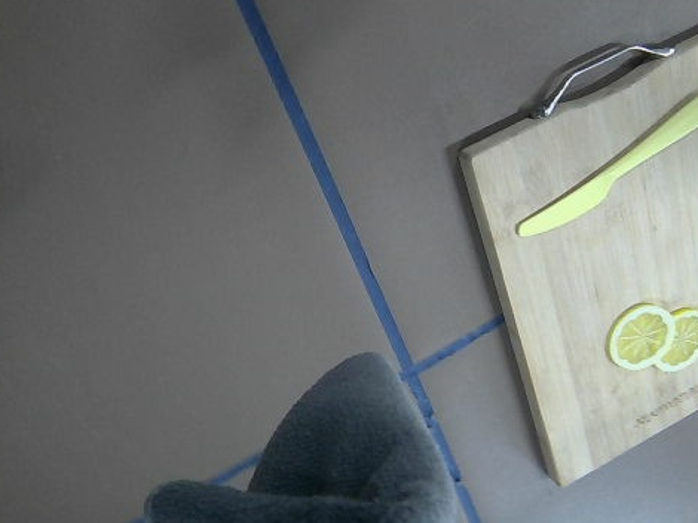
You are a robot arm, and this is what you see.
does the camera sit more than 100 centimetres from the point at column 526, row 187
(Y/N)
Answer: N.
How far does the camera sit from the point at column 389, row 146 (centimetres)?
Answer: 46.1 centimetres.
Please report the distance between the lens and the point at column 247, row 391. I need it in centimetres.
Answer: 48.9 centimetres.
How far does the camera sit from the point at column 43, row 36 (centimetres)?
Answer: 37.0 centimetres.
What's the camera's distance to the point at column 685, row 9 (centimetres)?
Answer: 50.2 centimetres.
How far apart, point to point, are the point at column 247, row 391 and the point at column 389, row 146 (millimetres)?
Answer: 198 millimetres.
